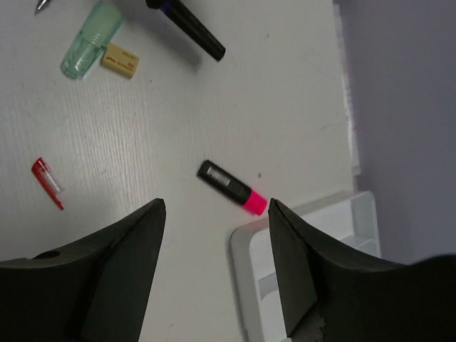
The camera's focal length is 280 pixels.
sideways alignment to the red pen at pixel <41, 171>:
17 cm left
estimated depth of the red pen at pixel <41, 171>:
25 cm
